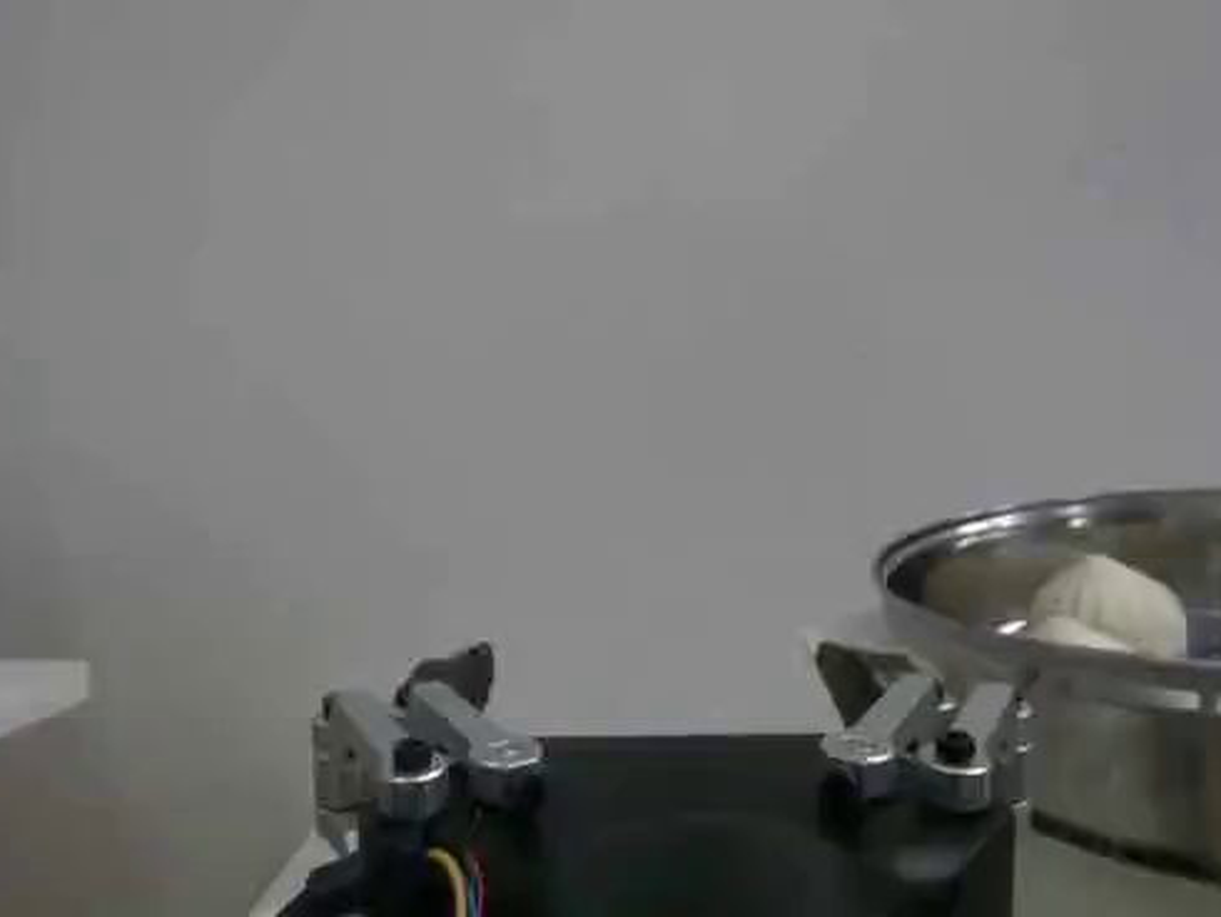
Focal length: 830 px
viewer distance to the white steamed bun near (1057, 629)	0.383 m
